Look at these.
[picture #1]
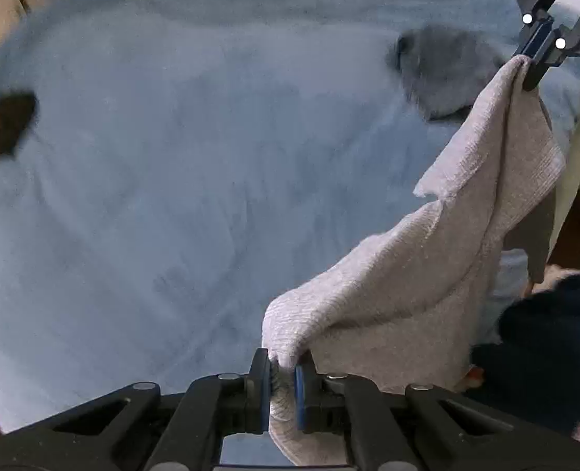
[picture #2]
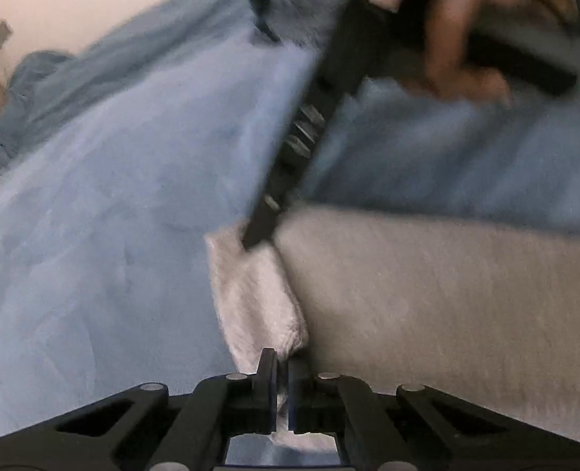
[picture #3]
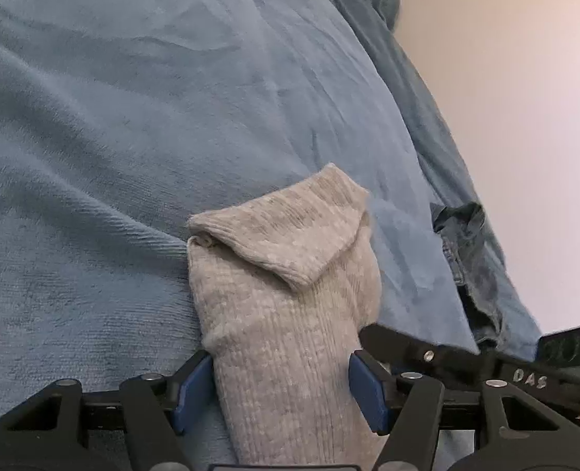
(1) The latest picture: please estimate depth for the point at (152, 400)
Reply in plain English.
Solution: Maybe 8.3cm.
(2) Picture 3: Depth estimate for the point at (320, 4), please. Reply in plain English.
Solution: About 49.5cm.
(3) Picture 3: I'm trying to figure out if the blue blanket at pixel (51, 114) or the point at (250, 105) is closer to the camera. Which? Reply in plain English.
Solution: I'd say the blue blanket at pixel (51, 114).
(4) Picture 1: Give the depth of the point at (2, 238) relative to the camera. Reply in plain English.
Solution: Roughly 66.5cm.
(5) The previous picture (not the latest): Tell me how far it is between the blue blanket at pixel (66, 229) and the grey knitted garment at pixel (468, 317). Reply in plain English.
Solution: Roughly 35.9cm in a straight line.
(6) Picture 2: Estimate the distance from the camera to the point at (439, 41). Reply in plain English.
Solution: The point at (439, 41) sits about 14.5cm away.
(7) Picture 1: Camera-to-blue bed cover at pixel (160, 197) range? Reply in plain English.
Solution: Around 64.3cm.
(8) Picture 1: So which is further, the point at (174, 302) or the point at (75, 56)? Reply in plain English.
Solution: The point at (75, 56) is the farther one.
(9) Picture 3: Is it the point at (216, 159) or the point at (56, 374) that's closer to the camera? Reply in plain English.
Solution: The point at (56, 374) is the nearer one.
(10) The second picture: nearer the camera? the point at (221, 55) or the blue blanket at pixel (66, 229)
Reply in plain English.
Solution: the blue blanket at pixel (66, 229)
